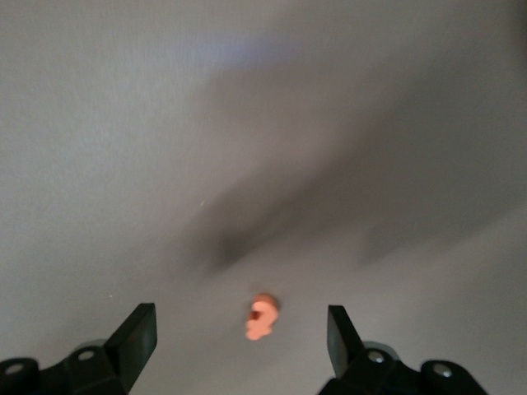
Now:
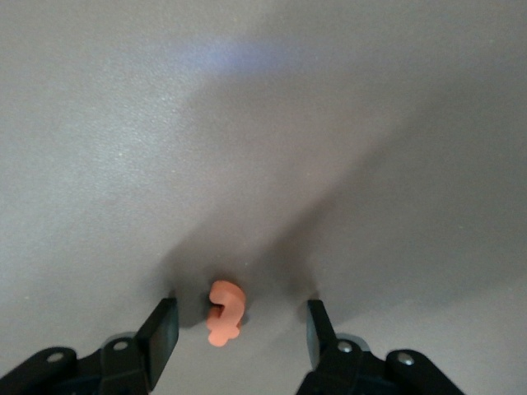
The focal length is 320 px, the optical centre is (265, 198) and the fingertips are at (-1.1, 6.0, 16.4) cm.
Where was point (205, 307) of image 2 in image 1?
[245, 312]
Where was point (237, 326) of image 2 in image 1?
[269, 325]
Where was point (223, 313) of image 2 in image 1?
[259, 316]
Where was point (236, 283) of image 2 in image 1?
[270, 295]
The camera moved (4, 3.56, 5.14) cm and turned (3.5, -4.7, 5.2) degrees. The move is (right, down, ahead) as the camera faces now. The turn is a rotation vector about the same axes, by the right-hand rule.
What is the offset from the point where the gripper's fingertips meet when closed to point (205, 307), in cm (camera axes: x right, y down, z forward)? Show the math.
Match in image 1: (245, 312)
Lens distortion: small
Corrected for the turn = (245, 312) rotated by (-3.5, 4.7, -5.2) degrees = (283, 335)
Disparity in x = 283 - 205 = 78 px
Pixels from centre = 283 - 265 = 18 px
Depth = (focal length * move right - pixels from centre * move ahead) / disparity = (320 * 4 - 18 * 5.14) / 78 = (1280 - 92.52) / 78 = 1187.48 / 78 = 15.2 cm
Right of the camera = (x - centre x) * depth / focal length = (205 - 265) * 15.2 / 320 = -2.9 cm
Down from the camera = (y - centre y) * depth / focal length = (307 - 198) * 15.2 / 320 = 5.2 cm
From the fingertips = (right, down, depth) - fingertips = (-2.9, 5.2, 15.2) - (-1.1, 6.0, 16.4) = (-1.8, -0.8, -1.2) cm
If I closed now, would that point be between the fingertips? yes
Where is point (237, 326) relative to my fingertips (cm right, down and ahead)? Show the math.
Match in image 1: (269, 325)
Lens distortion: small
Corrected for the turn = (269, 325) rotated by (-3.5, 4.7, -5.2) degrees = (309, 347)
Disparity in x = 309 - 237 = 72 px
Pixels from centre = 309 - 265 = 44 px
Depth = (focal length * move right - pixels from centre * move ahead) / disparity = (320 * 4 - 44 * 5.14) / 72 = (1280 - 226.16) / 72 = 1053.84 / 72 = 14.6 cm
Right of the camera = (x - centre x) * depth / focal length = (237 - 265) * 14.6 / 320 = -1.3 cm
Down from the camera = (y - centre y) * depth / focal length = (326 - 198) * 14.6 / 320 = 5.8 cm
From the fingertips = (right, down, depth) - fingertips = (-1.3, 5.8, 14.6) - (-1.1, 6.0, 16.4) = (-0.2, -0.2, -1.8) cm
If I closed now, would that point be between the fingertips? yes
